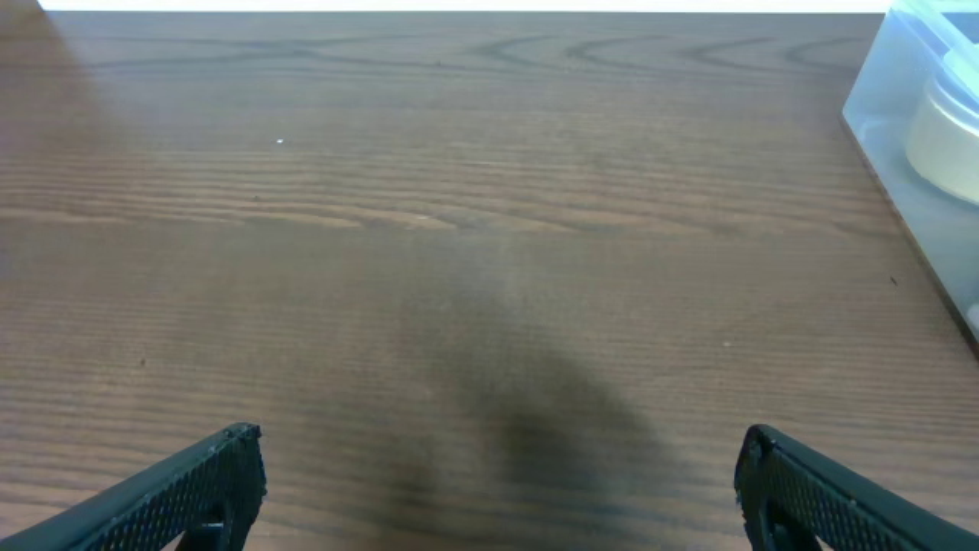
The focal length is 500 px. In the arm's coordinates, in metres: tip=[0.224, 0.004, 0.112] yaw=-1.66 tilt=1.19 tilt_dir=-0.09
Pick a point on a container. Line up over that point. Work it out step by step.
Container: pixel (912, 101)
Going straight down, the gripper lands: below the picture
Gap right in the picture ~ 0.280 m
Gap up in the picture ~ 0.268 m
Picture right, in the arm's axes = (cos(yaw), sin(yaw)) = (cos(-1.66), sin(-1.66)) = (-0.089, -0.996)
Picture up, in the arm's axes = (-sin(yaw), cos(yaw)) = (0.996, -0.089)
Move = gap right * picture right + gap up * picture up = 0.280 * (-0.089, -0.996) + 0.268 * (0.996, -0.089) = (0.242, -0.303) m
Target = tip + move = (0.224, 0.004) + (0.242, -0.303) = (0.466, -0.299) m
Length of the move = sqrt(0.242**2 + (-0.303)**2) = 0.388 m
Lined up already (within 0.02 m)? 0.388 >= 0.02, so no
